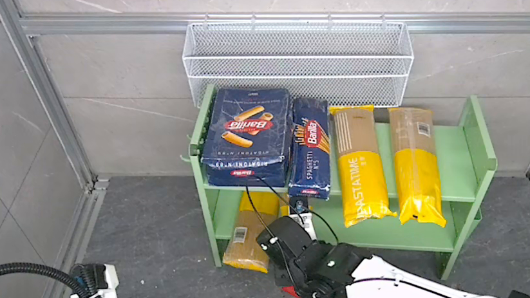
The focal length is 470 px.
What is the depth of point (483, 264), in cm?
105.8
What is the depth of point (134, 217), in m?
1.15
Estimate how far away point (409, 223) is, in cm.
77.2
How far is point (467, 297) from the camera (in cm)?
53.5
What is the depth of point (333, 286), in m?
0.61
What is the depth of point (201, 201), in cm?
86.9
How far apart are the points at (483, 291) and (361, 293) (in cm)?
54.3
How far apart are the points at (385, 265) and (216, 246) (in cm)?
46.6
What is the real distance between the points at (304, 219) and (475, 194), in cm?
30.5
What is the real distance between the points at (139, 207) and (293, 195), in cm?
54.2
